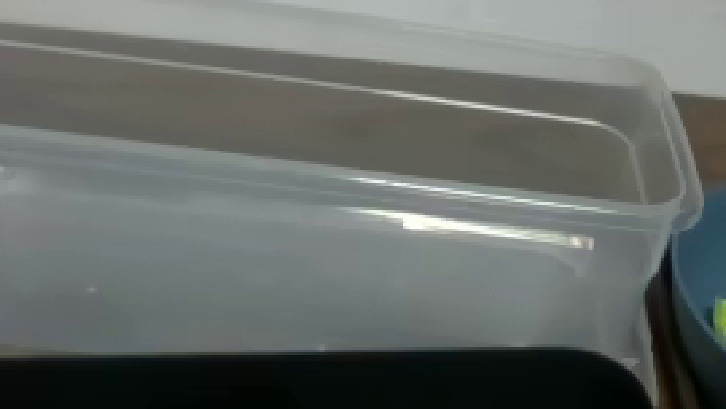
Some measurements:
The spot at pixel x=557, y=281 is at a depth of 11.6 inches.
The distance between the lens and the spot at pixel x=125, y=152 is 11.3 inches.
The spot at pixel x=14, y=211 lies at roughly 12.4 inches from the camera.
